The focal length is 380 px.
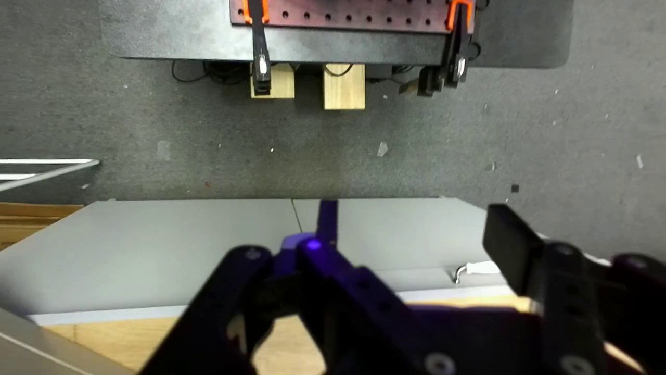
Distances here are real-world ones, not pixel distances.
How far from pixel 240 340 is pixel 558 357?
2.70 inches

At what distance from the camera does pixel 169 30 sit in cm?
43.8

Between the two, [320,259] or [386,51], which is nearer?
[320,259]

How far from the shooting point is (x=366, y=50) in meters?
0.47

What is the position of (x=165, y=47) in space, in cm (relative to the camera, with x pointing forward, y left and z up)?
(43.8, 19.5, 16.3)

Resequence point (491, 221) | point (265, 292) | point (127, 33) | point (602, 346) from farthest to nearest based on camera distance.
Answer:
1. point (127, 33)
2. point (491, 221)
3. point (265, 292)
4. point (602, 346)

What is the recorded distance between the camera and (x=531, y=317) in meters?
0.10

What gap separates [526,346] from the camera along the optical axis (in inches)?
3.30

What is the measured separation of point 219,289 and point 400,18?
457 millimetres

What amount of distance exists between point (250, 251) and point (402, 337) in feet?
0.18

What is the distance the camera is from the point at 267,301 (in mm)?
114

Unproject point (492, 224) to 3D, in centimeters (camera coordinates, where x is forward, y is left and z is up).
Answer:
(15.9, -6.5, -1.5)

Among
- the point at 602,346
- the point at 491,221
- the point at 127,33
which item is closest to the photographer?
the point at 602,346

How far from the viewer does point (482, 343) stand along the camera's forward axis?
0.09 metres

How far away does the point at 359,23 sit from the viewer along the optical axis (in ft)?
1.52

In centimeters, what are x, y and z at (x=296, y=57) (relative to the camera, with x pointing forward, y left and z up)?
(46.1, 4.7, 15.9)

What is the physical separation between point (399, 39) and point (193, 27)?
0.25 meters

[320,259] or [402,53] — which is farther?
[402,53]

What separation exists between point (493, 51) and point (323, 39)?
230mm

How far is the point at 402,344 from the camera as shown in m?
0.07

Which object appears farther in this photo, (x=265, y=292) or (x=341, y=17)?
(x=341, y=17)

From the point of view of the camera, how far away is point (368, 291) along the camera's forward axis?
0.09 metres
